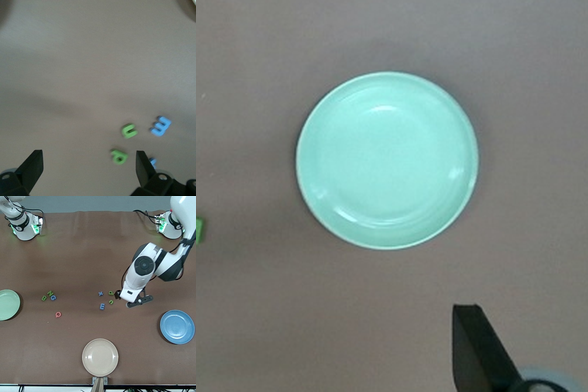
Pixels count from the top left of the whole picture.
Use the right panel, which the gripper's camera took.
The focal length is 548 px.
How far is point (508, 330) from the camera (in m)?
0.64
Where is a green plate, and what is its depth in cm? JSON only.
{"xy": [388, 158], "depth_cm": 62.1}
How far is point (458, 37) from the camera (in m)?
0.61
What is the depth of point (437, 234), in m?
0.63
